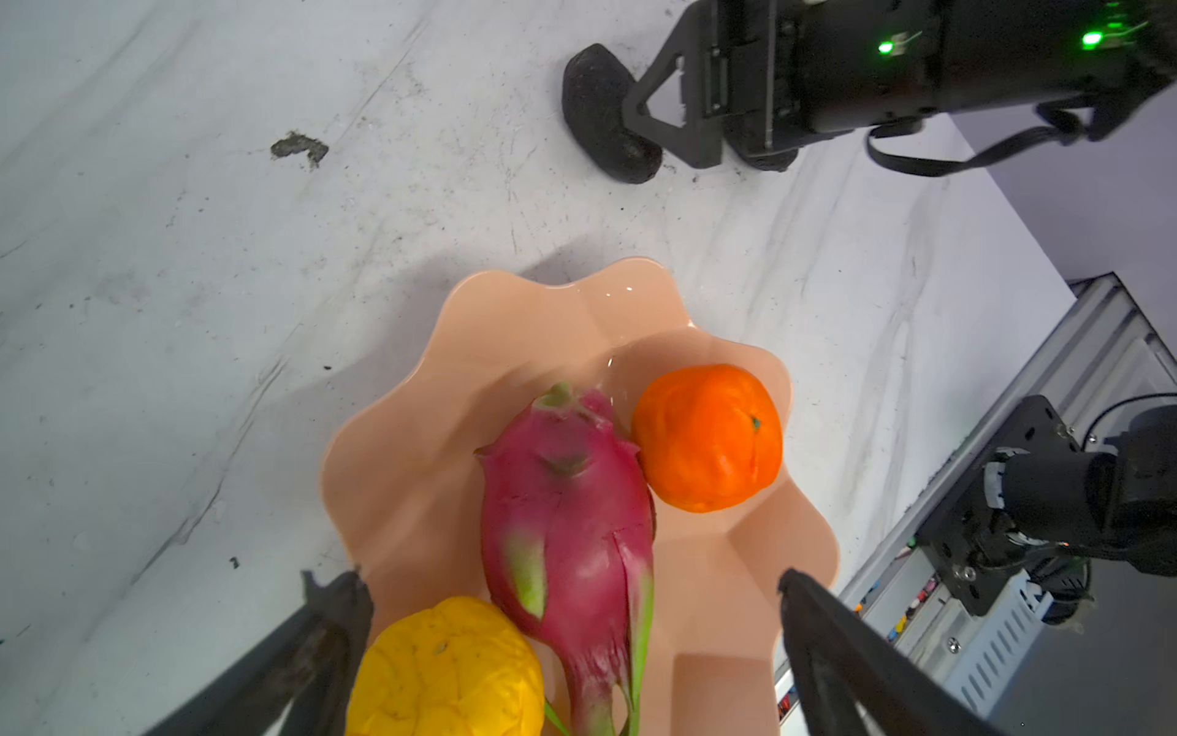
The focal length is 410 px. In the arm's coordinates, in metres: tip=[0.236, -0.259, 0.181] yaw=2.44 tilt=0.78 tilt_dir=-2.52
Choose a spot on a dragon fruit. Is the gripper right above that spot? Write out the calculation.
Dragon fruit: pixel (566, 502)
Going straight down, the gripper lands at: (531, 555)
Gap right in the picture ~ 0.013 m
Gap up in the picture ~ 0.019 m
Picture right, in the arm's axes = (cos(yaw), sin(yaw)) = (cos(2.44), sin(2.44)) = (-0.764, 0.645)
Picture up, in the arm's axes = (-sin(yaw), cos(yaw)) = (-0.645, -0.764)
Move = gap right * picture right + gap up * picture up = 0.013 * (-0.764, 0.645) + 0.019 * (-0.645, -0.764) = (-0.022, -0.006) m
Goal = tip + move = (0.236, -0.259) + (-0.022, -0.006) = (0.214, -0.265) m
Distance to move = sqrt((-0.022)**2 + (-0.006)**2) = 0.023 m
Lined up (within 0.02 m)? 0.023 >= 0.02, so no
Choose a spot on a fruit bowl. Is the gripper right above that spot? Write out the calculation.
Fruit bowl: pixel (607, 330)
Going straight down, the gripper lands at: (531, 555)
Gap right in the picture ~ 0.049 m
Gap up in the picture ~ 0.111 m
Picture right, in the arm's axes = (cos(yaw), sin(yaw)) = (cos(2.44), sin(2.44)) = (-0.764, 0.645)
Picture up, in the arm's axes = (-sin(yaw), cos(yaw)) = (-0.645, -0.764)
Move = gap right * picture right + gap up * picture up = 0.049 * (-0.764, 0.645) + 0.111 * (-0.645, -0.764) = (-0.109, -0.053) m
Goal = tip + move = (0.236, -0.259) + (-0.109, -0.053) = (0.127, -0.312) m
Distance to move = sqrt((-0.109)**2 + (-0.053)**2) = 0.121 m
Lined up (within 0.02 m)? 0.121 >= 0.02, so no
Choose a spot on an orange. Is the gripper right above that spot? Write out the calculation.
Orange: pixel (708, 440)
Going straight down, the gripper lands at: (531, 555)
Gap right in the picture ~ 0.079 m
Gap up in the picture ~ 0.043 m
Picture right, in the arm's axes = (cos(yaw), sin(yaw)) = (cos(2.44), sin(2.44)) = (-0.764, 0.645)
Picture up, in the arm's axes = (-sin(yaw), cos(yaw)) = (-0.645, -0.764)
Move = gap right * picture right + gap up * picture up = 0.079 * (-0.764, 0.645) + 0.043 * (-0.645, -0.764) = (-0.088, 0.018) m
Goal = tip + move = (0.236, -0.259) + (-0.088, 0.018) = (0.148, -0.241) m
Distance to move = sqrt((-0.088)**2 + 0.018**2) = 0.090 m
Lined up (within 0.02 m)? 0.090 >= 0.02, so no
